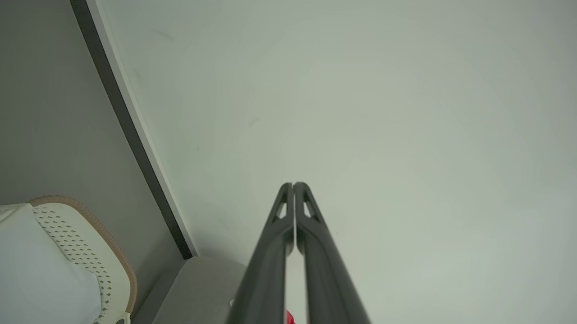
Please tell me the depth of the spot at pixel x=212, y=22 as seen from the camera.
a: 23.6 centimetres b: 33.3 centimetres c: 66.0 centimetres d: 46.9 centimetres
d
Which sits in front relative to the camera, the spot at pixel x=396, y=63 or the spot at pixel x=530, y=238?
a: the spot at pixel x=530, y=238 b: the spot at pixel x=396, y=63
b
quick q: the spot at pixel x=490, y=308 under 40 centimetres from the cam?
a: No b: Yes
a
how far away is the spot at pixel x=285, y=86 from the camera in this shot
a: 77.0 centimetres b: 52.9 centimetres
b
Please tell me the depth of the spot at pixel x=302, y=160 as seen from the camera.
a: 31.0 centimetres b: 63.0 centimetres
b
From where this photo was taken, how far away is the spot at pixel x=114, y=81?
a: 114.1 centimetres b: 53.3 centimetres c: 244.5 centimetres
b
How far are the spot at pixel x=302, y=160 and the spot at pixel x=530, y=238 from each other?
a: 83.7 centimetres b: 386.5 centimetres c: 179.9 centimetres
a
